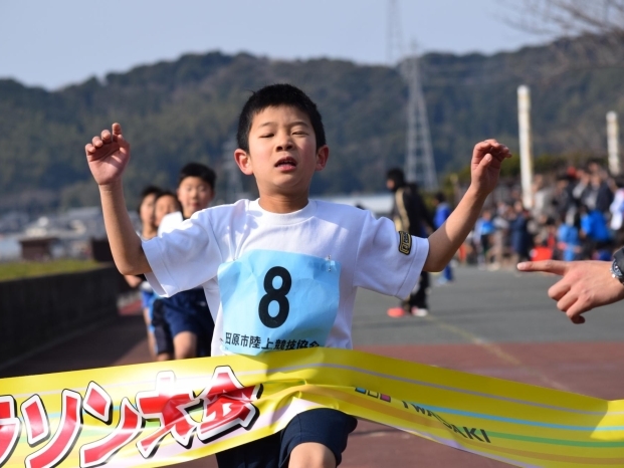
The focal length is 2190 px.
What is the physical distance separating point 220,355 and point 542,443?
128 cm

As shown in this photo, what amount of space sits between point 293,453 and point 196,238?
49.1 inches

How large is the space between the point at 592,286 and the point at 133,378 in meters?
2.11

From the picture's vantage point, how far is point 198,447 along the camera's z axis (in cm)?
791

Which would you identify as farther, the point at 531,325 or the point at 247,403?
the point at 531,325

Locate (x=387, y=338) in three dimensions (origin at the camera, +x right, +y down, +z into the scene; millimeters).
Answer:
(913, 1272, 26491)

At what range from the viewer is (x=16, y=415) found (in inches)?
325

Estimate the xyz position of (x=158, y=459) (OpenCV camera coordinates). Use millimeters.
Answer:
(-556, 816, 7903)

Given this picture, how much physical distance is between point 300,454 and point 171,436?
2.56 feet

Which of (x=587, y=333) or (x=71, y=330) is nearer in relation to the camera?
(x=587, y=333)

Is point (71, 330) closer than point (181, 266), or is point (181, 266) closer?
point (181, 266)

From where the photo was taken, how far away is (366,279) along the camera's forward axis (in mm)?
8525

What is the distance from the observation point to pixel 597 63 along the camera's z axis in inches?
1757

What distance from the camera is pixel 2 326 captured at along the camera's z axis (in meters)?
24.1

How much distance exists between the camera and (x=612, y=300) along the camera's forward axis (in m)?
6.94

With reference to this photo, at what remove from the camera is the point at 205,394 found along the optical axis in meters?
8.19

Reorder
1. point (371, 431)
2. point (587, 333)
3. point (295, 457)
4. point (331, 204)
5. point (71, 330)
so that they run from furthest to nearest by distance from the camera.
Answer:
point (71, 330)
point (587, 333)
point (371, 431)
point (331, 204)
point (295, 457)

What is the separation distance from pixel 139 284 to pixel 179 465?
12.7 ft

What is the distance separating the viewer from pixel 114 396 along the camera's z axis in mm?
8261

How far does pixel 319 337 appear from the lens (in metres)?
8.22

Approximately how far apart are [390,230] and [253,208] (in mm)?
548

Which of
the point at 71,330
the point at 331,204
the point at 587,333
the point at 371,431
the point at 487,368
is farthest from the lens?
the point at 71,330

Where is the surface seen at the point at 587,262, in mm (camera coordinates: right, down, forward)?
(896, 93, 7119)
